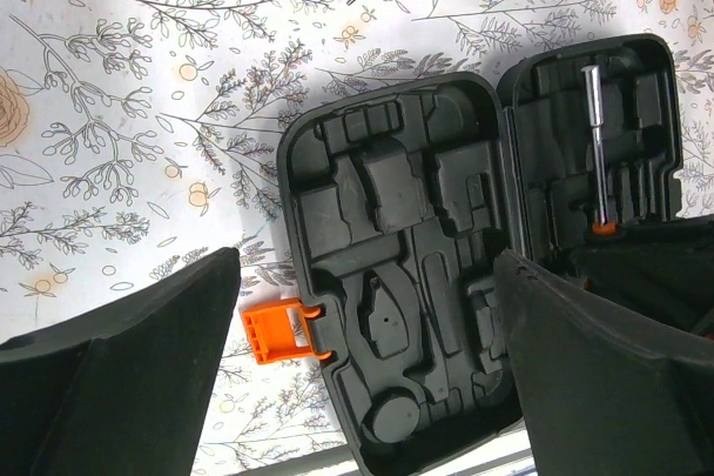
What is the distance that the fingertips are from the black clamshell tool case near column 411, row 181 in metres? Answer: 0.129 meters.
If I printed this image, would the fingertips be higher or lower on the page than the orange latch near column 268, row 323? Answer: Higher.
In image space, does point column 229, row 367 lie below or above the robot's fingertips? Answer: Below.
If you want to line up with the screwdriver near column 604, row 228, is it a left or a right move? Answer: Right.
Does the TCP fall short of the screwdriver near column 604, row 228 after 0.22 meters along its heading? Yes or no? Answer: No.
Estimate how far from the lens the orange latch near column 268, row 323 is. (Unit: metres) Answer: 0.279 meters.
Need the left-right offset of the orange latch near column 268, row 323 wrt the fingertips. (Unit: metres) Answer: Left by 0.062 meters.
